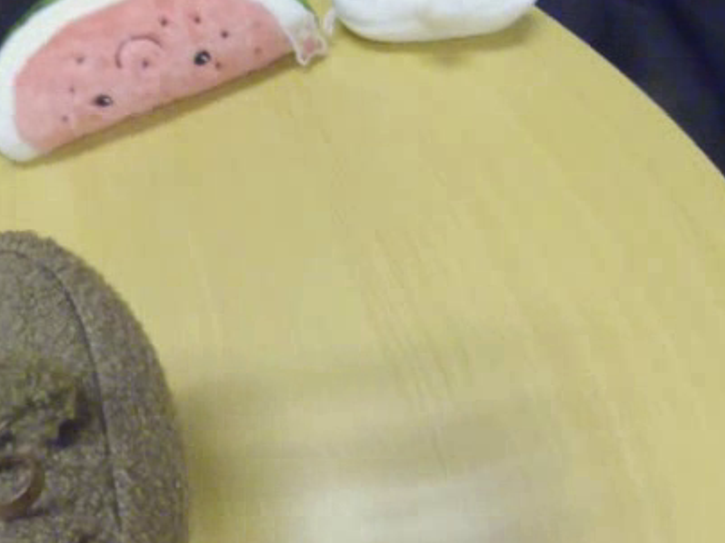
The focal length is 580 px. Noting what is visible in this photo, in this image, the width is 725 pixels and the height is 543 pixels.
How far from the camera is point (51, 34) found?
1.242 ft

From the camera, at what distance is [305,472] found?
0.30m

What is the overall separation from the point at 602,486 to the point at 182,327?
0.28 m

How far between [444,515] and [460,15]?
437 millimetres

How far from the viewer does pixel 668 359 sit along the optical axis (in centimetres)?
33.3

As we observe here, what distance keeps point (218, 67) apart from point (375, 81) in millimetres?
137

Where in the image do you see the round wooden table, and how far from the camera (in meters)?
(537, 276), 0.370 meters

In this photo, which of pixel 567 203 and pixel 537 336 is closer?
pixel 537 336

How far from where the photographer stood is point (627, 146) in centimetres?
44.2

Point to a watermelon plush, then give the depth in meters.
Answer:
[151,52], 0.414 meters

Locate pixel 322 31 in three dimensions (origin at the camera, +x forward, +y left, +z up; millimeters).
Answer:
(491, 20, 253)

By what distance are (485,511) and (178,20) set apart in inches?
17.57

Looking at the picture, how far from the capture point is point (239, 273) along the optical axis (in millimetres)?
377

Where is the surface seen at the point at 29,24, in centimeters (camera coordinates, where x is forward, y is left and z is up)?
(37.7, 24.7, 24.7)

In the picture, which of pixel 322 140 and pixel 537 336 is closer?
pixel 537 336

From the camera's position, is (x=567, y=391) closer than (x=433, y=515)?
No

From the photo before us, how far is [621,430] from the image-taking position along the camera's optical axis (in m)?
0.31

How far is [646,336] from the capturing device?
13.53 inches

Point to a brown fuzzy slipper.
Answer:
(34, 420)

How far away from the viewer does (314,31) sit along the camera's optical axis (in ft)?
1.56
